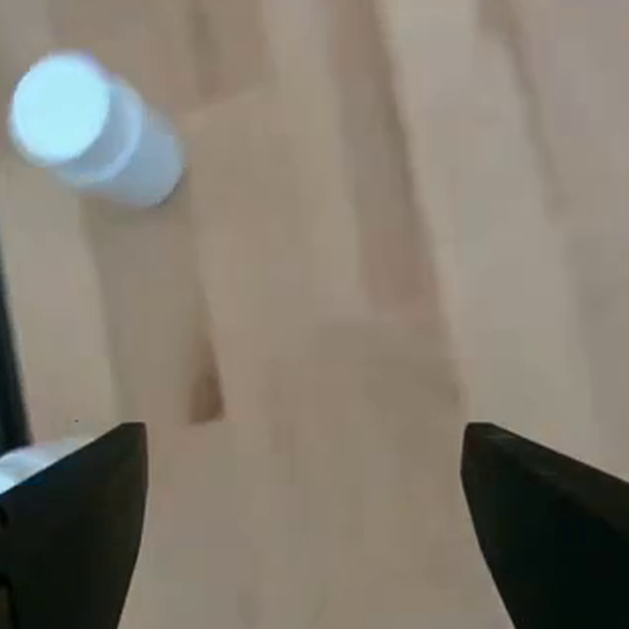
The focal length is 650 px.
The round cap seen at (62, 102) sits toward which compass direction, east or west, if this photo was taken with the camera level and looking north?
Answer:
west
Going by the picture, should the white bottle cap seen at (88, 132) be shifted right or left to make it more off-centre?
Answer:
left
